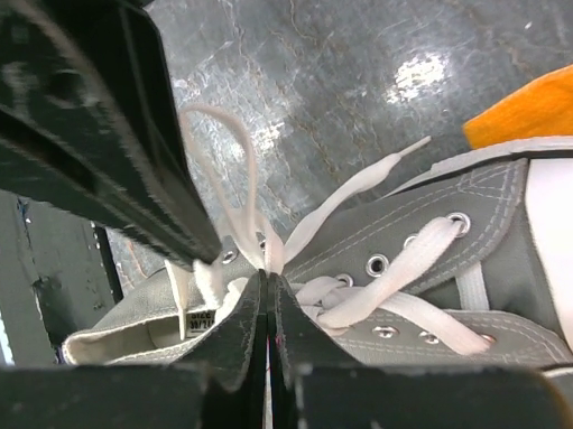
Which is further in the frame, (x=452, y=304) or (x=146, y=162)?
(x=452, y=304)

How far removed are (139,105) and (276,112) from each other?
11.5 cm

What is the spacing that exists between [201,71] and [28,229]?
0.575ft

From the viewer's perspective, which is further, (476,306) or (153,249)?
(476,306)

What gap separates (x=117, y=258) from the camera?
27.8 centimetres

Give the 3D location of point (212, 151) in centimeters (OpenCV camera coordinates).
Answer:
(-4.1, -3.5, 24.4)

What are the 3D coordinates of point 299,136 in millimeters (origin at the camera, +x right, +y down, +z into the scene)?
(7, -40, 223)

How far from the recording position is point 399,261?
0.481 ft

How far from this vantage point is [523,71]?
0.600 feet

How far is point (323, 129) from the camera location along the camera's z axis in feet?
0.716

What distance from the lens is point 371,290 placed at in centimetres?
14.9

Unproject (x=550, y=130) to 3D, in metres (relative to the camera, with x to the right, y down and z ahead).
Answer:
(0.106, -0.034, 0.179)

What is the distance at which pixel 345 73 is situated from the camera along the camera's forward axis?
21.2 centimetres

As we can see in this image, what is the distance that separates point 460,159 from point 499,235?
42 mm

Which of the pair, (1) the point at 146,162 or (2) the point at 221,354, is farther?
(1) the point at 146,162

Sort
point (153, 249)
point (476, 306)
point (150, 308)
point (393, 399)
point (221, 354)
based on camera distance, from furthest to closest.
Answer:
point (150, 308) → point (476, 306) → point (153, 249) → point (221, 354) → point (393, 399)

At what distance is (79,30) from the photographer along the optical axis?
11.3cm

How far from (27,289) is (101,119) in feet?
0.899

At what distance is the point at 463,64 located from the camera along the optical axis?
19.2 cm

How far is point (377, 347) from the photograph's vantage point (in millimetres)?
171

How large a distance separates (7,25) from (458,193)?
13.8cm

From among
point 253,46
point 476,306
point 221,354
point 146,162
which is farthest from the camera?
point 253,46

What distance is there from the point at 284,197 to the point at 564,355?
0.450ft
